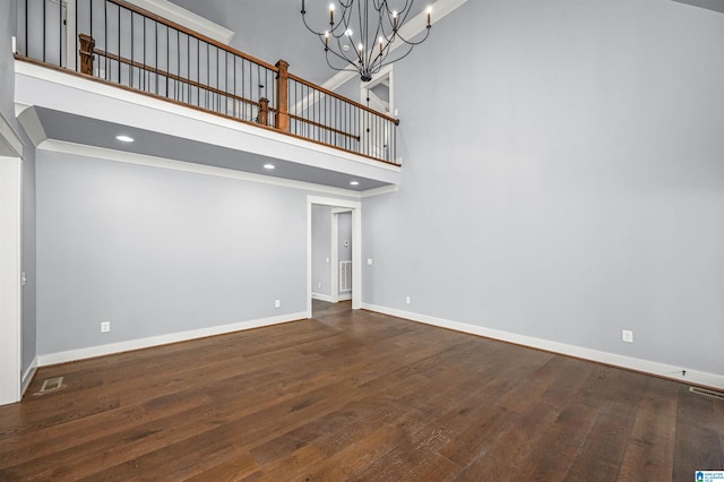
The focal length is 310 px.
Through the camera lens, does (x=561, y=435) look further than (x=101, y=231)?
No

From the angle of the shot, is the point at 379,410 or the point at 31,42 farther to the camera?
the point at 31,42

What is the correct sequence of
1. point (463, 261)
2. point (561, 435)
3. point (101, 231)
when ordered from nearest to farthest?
point (561, 435), point (101, 231), point (463, 261)

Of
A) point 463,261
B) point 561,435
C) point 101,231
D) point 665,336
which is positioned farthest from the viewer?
point 463,261

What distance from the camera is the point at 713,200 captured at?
2879 mm

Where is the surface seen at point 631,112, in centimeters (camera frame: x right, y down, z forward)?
(291, -138, 329)

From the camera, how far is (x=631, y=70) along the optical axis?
3297mm

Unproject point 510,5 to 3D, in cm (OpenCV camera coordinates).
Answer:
(206, -327, 424)

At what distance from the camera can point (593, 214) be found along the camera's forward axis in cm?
353

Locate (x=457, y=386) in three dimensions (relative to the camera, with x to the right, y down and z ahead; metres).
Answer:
(0.91, 1.39, 2.92)

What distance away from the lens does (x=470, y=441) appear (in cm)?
208

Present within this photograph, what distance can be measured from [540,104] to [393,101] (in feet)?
8.78

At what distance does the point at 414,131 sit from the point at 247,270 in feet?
12.2

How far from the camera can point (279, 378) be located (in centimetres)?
308

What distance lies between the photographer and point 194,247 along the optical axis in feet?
14.3

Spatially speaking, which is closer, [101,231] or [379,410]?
[379,410]

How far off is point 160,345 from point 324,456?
319cm

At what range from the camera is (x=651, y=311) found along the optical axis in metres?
3.17

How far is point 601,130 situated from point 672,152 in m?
0.68

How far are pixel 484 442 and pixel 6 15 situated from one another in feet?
15.7

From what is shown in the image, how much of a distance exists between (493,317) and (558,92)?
305cm

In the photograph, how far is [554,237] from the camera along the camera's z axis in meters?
3.82

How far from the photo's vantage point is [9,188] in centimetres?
250
